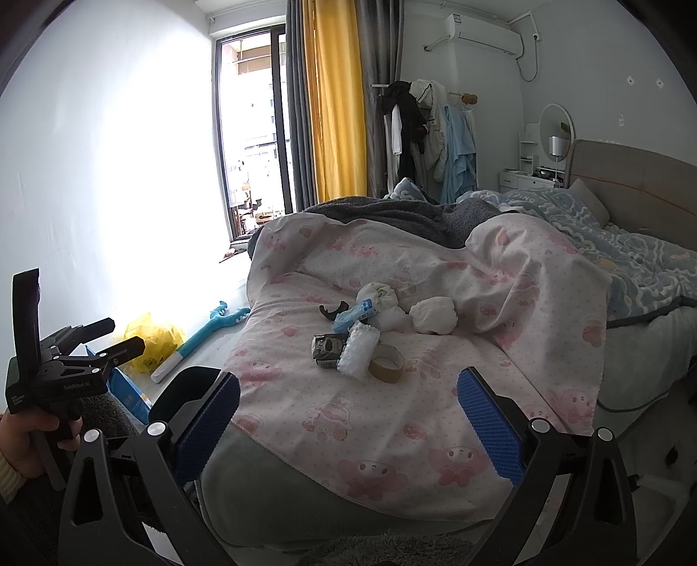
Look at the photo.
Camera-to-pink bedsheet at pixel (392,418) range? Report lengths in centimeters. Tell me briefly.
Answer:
26.3 cm or so.
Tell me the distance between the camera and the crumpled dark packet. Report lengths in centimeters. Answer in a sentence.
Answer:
I'd say 34.9 cm.
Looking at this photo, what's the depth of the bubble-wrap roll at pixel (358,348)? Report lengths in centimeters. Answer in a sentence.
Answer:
Its depth is about 31.6 cm.
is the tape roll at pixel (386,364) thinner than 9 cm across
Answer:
Yes
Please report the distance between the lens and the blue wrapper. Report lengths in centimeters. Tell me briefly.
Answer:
Somewhere near 39.2 cm.
